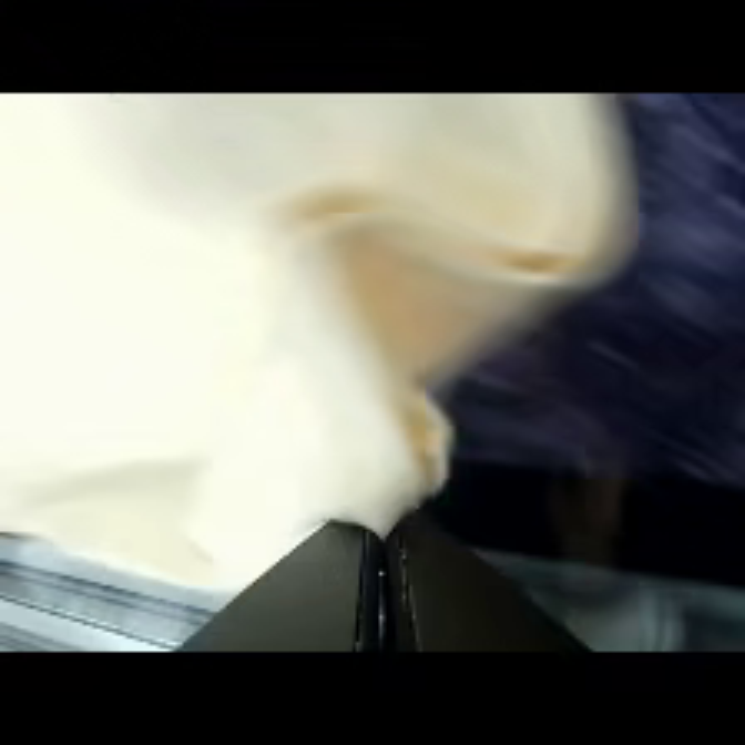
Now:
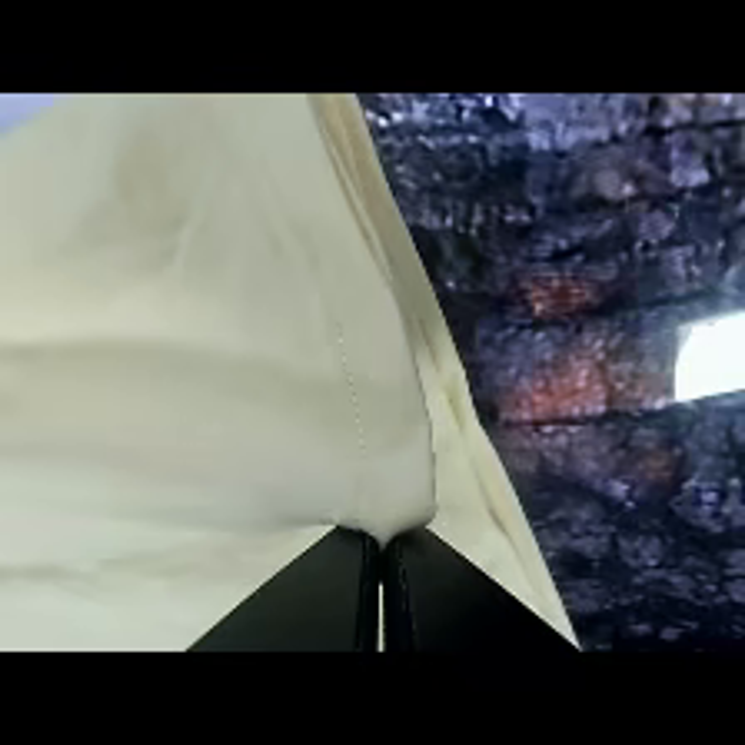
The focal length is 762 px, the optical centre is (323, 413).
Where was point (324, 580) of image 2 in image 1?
on the gripper
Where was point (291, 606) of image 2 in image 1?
on the gripper
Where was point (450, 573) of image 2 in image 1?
on the gripper
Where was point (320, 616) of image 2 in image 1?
on the gripper
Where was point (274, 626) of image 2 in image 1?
on the gripper
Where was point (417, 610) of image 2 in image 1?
on the gripper
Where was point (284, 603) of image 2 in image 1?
on the gripper
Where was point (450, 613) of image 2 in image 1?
on the gripper
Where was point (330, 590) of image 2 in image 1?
on the gripper
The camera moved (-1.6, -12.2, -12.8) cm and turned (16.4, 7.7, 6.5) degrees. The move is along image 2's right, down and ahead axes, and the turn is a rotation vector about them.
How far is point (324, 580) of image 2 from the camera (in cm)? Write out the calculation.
Same point in image 1: it moves with the camera, so can't triangulate
Depth ≈ 12.4 cm
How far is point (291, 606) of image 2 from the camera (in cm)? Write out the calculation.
Same point in image 1: it moves with the camera, so can't triangulate
Depth ≈ 11.4 cm
